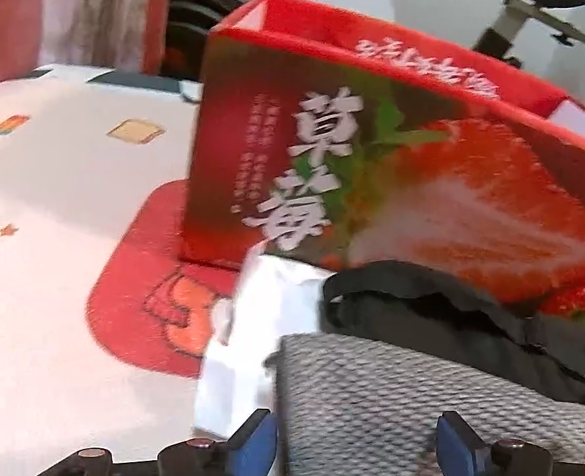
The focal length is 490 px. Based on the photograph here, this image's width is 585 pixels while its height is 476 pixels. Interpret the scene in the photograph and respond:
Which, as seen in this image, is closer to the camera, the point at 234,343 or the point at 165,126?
the point at 234,343

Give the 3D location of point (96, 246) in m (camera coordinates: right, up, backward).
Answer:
(-0.109, -0.002, -0.259)

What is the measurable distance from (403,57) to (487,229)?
0.724 feet

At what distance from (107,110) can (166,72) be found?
0.594 metres

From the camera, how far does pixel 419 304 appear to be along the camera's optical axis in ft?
0.791

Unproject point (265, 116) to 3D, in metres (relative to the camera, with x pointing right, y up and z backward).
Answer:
(-0.013, 0.055, -0.219)

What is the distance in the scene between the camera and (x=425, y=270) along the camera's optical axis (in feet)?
0.812

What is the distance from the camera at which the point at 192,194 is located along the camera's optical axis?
0.795 ft

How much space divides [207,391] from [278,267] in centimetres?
8.3

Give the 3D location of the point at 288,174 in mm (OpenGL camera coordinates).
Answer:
(-2, 30, -233)

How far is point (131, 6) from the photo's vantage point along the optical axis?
26.56 inches

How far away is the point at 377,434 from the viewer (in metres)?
0.152

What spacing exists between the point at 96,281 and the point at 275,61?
0.136 metres

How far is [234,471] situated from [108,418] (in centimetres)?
10.6

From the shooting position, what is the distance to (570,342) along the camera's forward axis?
256 mm

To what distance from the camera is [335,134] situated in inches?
8.70

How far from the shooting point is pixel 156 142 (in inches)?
14.97

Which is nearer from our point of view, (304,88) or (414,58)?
(304,88)

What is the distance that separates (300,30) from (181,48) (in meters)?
0.629

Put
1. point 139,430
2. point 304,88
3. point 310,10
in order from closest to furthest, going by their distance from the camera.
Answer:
point 139,430
point 304,88
point 310,10

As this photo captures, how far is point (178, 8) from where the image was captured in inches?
35.22

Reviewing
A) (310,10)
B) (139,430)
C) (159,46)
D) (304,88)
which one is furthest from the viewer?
(159,46)
